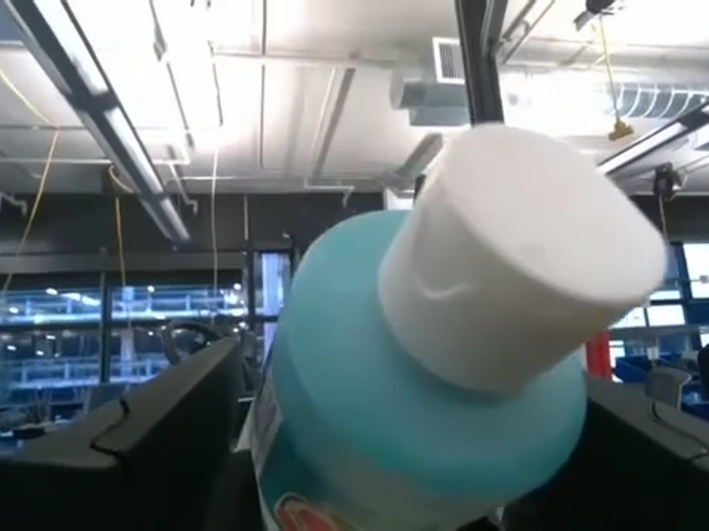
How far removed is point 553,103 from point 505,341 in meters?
3.509

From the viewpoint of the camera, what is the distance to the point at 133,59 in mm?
2903

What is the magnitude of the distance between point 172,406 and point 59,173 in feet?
15.507

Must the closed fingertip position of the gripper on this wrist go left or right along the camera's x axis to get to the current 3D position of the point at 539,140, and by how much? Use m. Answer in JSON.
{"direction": "right", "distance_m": 0.018}

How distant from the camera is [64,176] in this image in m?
4.022

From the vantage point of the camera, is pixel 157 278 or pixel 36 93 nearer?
pixel 36 93

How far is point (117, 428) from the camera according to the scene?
61mm

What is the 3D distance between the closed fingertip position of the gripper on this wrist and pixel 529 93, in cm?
333.6

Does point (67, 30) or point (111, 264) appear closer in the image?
point (67, 30)

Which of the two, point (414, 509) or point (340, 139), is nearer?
point (414, 509)

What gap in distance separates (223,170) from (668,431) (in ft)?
14.807

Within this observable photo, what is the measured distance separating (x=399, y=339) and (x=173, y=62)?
3.416m

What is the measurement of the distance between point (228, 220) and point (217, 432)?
15.375ft

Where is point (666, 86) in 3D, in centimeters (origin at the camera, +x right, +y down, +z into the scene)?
(204.1, -117.4, 319.3)

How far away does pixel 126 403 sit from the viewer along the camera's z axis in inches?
2.72

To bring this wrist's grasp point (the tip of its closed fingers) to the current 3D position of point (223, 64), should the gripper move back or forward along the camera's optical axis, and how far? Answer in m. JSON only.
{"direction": "forward", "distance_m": 3.001}

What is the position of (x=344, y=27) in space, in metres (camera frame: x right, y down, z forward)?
(-0.061, -1.456, 2.920)

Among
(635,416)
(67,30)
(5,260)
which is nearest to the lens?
(635,416)

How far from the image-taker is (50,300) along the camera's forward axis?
4084 millimetres

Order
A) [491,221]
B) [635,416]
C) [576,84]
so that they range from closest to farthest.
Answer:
[491,221] < [635,416] < [576,84]

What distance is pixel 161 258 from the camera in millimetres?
4350

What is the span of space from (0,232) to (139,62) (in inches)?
92.54

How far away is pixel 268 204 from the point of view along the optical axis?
185.94 inches

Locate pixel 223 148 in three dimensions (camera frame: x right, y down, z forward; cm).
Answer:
(-110.2, -98.7, 398.7)

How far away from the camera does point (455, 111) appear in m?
3.058

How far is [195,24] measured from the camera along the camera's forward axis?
9.048 feet

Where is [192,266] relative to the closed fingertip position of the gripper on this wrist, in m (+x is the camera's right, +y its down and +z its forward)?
(-1.514, -0.013, 4.285)
